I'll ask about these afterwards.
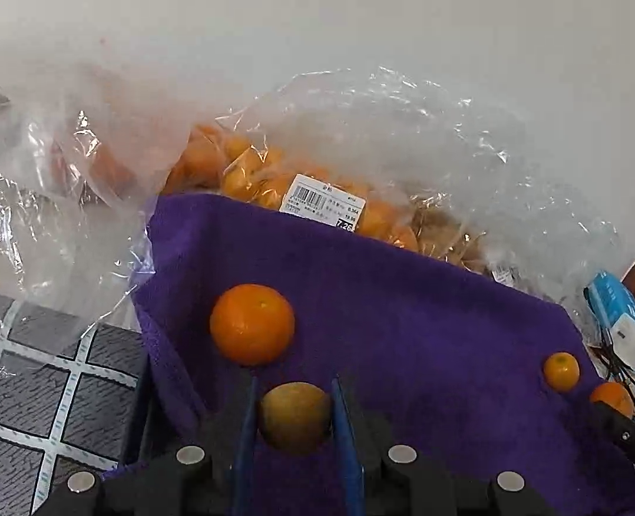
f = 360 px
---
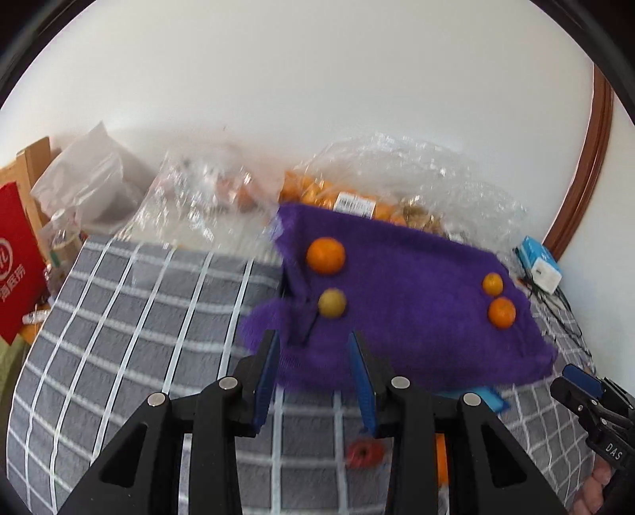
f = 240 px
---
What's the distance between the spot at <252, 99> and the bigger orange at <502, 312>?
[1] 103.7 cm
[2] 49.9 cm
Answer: [2] 49.9 cm
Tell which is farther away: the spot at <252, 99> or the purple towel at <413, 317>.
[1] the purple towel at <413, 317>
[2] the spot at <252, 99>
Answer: [2] the spot at <252, 99>
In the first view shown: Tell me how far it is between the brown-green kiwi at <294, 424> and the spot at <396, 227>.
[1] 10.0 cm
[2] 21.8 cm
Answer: [2] 21.8 cm
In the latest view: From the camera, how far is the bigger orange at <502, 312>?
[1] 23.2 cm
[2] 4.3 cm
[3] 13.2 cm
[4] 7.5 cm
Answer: [1] 23.2 cm
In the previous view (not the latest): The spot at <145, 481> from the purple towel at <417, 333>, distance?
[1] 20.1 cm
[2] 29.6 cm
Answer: [1] 20.1 cm
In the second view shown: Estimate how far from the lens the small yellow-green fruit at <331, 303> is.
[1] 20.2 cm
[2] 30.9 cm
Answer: [1] 20.2 cm
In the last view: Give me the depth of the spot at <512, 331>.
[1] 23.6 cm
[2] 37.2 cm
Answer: [1] 23.6 cm
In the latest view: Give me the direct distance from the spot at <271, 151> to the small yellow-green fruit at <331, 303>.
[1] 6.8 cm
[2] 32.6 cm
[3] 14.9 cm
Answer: [2] 32.6 cm
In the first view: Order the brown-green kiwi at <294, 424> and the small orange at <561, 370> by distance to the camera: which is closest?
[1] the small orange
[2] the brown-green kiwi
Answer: [2] the brown-green kiwi
